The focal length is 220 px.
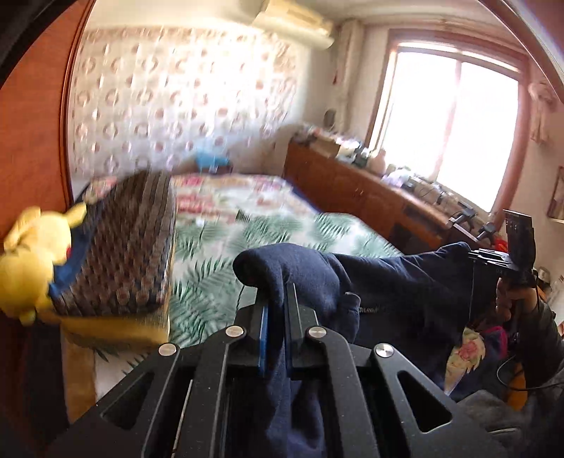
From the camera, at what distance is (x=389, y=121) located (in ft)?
5.483

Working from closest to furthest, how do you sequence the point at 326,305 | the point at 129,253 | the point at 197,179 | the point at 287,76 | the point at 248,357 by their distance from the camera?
the point at 248,357, the point at 326,305, the point at 129,253, the point at 197,179, the point at 287,76

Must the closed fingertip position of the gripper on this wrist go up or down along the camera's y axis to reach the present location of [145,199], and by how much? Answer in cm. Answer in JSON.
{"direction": "up", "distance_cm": 10.1}

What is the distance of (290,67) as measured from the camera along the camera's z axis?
5.590ft

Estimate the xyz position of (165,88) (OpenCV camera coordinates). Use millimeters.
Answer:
(-941, -1259, 1337)

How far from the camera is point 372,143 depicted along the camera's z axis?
1.830 meters

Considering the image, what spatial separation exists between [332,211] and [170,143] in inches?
61.84

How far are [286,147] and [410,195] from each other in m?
1.406

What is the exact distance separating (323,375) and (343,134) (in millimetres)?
2350

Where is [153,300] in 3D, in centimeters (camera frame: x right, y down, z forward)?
(-13.4, 6.8, 20.3)

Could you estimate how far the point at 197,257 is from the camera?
14.20 inches

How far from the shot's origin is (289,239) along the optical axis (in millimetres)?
472

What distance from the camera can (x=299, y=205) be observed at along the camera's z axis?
1.307m

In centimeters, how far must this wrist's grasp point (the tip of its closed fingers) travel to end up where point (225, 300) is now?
19.1

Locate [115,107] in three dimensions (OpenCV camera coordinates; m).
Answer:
(-1.354, -1.089, 1.190)

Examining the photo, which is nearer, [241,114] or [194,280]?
[194,280]

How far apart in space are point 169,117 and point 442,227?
7.312 ft

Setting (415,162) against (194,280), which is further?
(415,162)

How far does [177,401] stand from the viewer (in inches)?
1.90

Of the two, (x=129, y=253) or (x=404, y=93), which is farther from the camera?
(x=404, y=93)

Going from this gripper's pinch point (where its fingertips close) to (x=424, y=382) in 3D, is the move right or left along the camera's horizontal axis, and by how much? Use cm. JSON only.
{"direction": "right", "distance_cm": 4.5}

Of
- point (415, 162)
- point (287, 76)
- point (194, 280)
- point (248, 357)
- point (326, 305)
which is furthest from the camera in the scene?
point (287, 76)

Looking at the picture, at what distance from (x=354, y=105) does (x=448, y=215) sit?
4.680 feet

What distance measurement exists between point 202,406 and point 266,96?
2.254 m

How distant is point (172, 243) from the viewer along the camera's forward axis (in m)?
0.281

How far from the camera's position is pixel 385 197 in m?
1.401

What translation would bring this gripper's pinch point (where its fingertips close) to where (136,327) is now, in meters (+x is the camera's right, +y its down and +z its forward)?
(-0.157, 0.065, 0.062)
